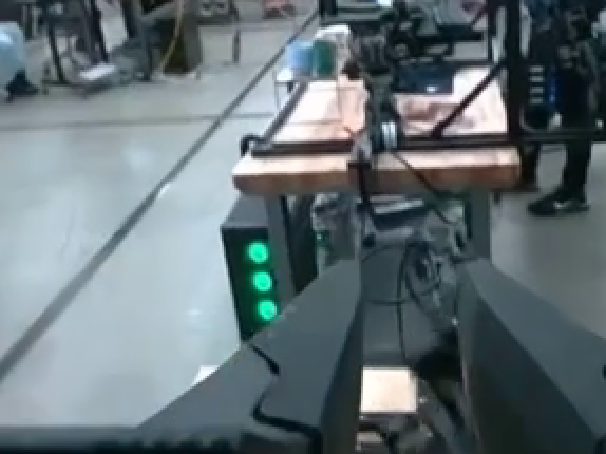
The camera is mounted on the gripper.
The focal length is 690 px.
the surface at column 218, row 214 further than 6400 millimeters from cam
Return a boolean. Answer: false
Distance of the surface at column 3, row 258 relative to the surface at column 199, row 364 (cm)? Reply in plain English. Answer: The actual distance between the surface at column 199, row 364 and the surface at column 3, row 258 is close to 150.9 centimeters.
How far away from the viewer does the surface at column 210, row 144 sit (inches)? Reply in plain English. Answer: In this image, the depth of the surface at column 210, row 144 is roughly 187.0 inches.
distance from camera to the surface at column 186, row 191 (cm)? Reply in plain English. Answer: From where the picture was taken, the surface at column 186, row 191 is about 406.5 centimeters away.
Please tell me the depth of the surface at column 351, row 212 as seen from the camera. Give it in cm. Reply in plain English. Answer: The surface at column 351, row 212 is at a depth of 290.3 centimeters.
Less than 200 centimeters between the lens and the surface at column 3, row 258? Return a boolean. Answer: false
